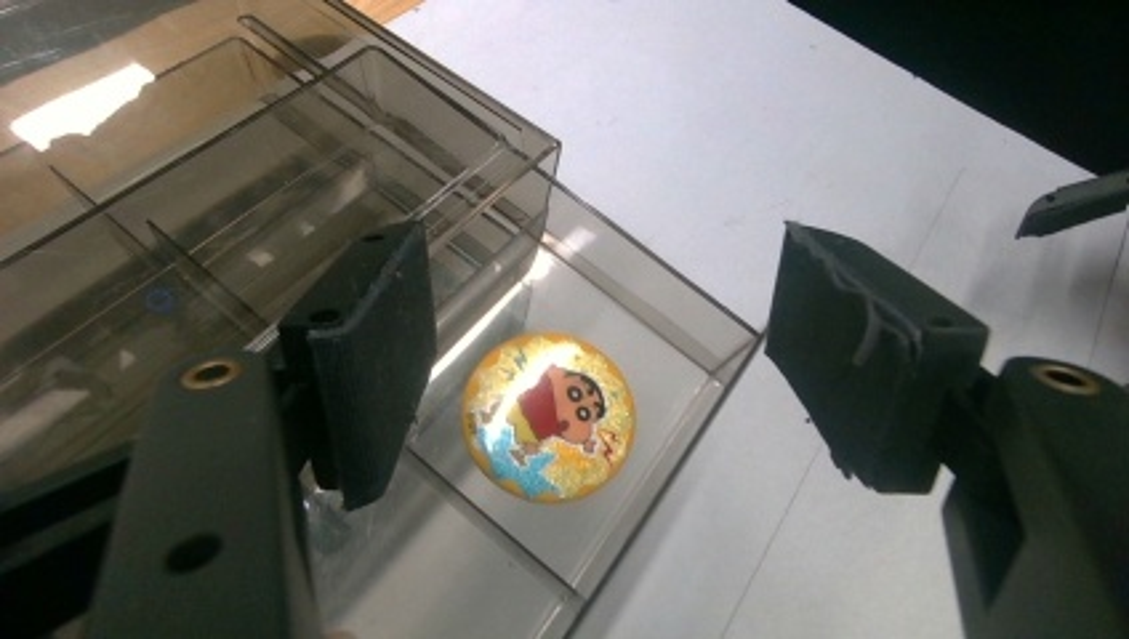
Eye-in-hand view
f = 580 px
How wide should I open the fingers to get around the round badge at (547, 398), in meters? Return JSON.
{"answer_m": 0.041}
